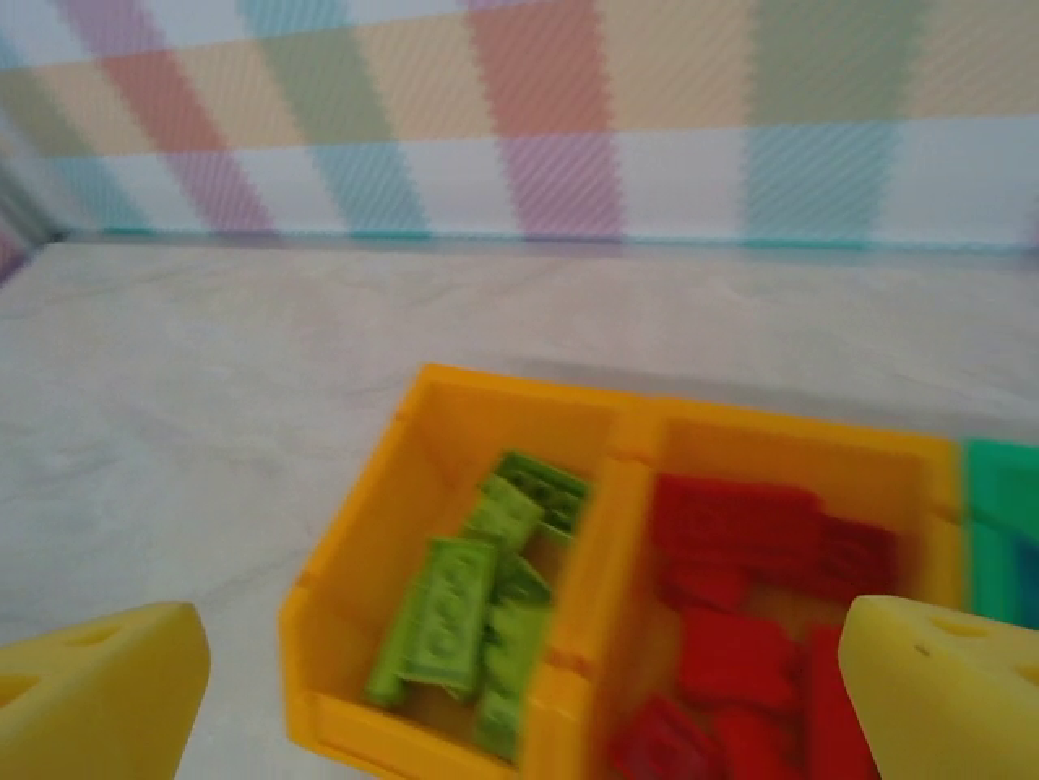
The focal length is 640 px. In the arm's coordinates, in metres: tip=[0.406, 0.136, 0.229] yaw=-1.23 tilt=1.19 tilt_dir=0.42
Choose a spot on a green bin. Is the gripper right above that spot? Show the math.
Green bin: pixel (994, 488)
Going straight down, the gripper lands: below the picture
Gap right in the picture: about 0.148 m
Gap up in the picture: about 0.090 m
Picture right, in the arm's axes = (cos(yaw), sin(yaw)) = (cos(-1.23), sin(-1.23)) = (0.334, -0.942)
Picture up, in the arm's axes = (-sin(yaw), cos(yaw)) = (0.942, 0.334)
Move = gap right * picture right + gap up * picture up = 0.148 * (0.334, -0.942) + 0.090 * (0.942, 0.334) = (0.134, -0.109) m
New position = tip + move = (0.406, 0.136) + (0.134, -0.109) = (0.540, 0.027) m
Length of the move = sqrt(0.134^2 + (-0.109)^2) = 0.173 m
Lined up (within 0.02 m)? 0.173 >= 0.02, so no
